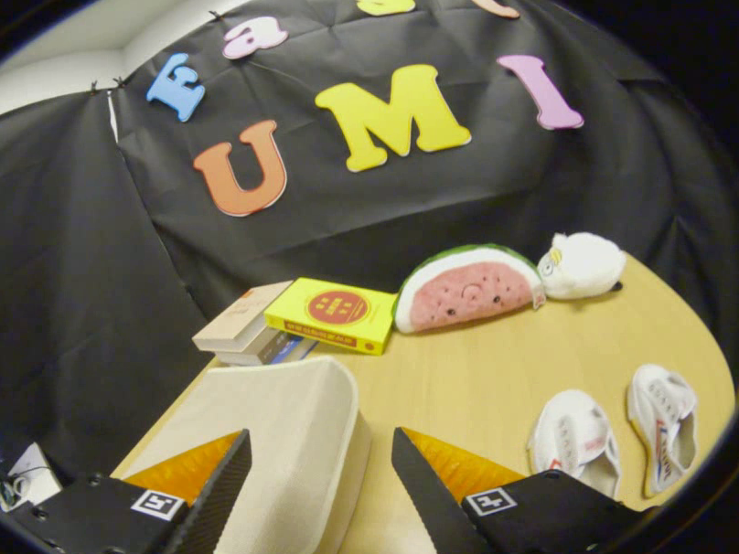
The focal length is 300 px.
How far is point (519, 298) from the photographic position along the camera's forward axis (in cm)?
52.3

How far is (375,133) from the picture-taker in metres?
0.718

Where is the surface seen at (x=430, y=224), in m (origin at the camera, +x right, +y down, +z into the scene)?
(0.171, -0.168, 0.797)

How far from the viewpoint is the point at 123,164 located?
73.5 cm

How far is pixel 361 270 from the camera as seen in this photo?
88.3 centimetres

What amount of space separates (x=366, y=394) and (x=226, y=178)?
32.76 inches

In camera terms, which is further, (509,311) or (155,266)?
(155,266)

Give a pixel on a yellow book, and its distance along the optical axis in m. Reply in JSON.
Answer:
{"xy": [334, 313], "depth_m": 0.605}

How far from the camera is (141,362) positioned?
74.5 cm

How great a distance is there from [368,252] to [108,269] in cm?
86.8

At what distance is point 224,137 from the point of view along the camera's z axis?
2.507 ft

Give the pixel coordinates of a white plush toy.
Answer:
(581, 265)

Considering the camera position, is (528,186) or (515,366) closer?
(515,366)

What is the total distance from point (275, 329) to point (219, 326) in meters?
0.156

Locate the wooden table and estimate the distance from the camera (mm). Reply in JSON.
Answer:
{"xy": [476, 378], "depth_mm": 414}

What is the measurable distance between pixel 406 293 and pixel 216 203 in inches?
28.39

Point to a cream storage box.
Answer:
(274, 442)

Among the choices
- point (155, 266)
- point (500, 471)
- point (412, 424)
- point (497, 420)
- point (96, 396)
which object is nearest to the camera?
point (500, 471)

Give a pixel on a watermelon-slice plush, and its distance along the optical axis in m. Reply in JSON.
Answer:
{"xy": [466, 289], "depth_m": 0.525}

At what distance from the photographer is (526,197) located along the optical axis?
28.26 inches

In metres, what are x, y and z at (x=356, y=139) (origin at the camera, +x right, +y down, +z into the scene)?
(-0.023, -0.437, 0.731)

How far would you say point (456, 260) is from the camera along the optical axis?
0.538 m
